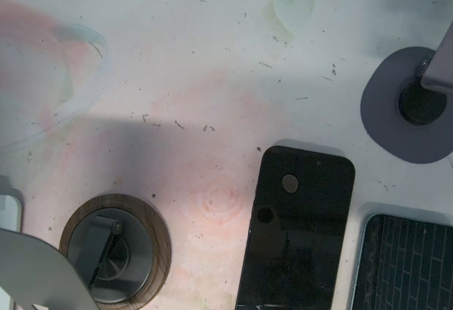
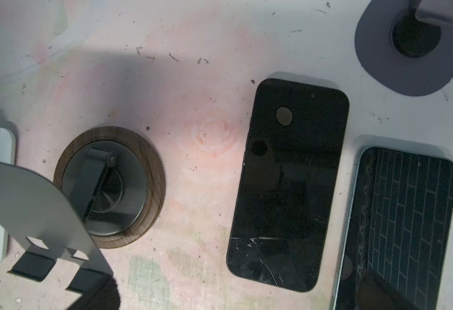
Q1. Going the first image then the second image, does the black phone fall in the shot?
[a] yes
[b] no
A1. [b] no

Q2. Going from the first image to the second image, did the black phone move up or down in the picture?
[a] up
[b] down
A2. [a] up

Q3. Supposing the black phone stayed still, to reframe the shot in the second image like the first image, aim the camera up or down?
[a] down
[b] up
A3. [b] up

